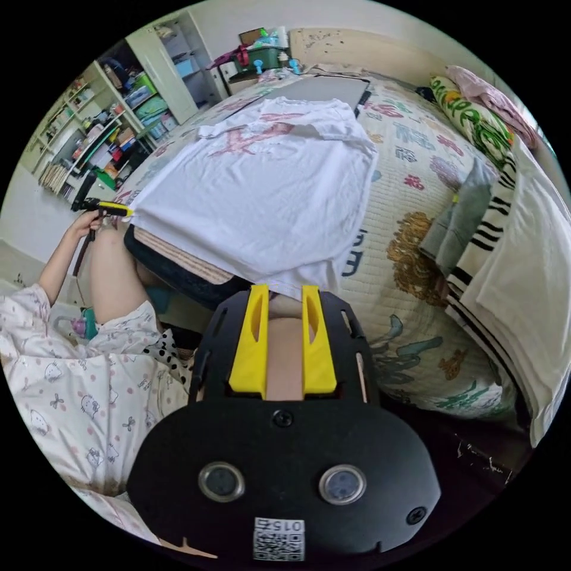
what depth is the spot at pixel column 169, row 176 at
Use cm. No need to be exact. Roughly 49cm.
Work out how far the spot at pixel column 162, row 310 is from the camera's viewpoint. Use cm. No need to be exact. That's 114cm.
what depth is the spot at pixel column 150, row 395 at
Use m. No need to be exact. Somewhere near 0.28m.
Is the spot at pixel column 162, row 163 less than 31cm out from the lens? no
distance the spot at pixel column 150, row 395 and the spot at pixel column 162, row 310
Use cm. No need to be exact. Looks like 109cm.
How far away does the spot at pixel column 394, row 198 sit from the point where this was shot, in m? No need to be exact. Roughly 0.34m.
